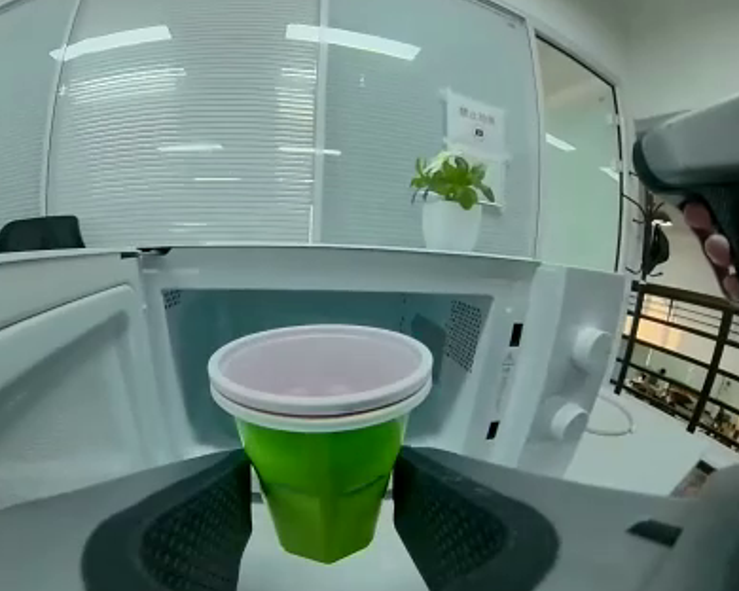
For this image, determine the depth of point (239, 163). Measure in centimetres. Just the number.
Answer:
96.8
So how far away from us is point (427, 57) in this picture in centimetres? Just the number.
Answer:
112.1
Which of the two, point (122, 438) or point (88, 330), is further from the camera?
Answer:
point (122, 438)
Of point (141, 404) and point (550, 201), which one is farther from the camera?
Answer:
point (550, 201)
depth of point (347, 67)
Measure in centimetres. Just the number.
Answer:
102.5
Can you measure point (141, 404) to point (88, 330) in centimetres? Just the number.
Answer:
10.7
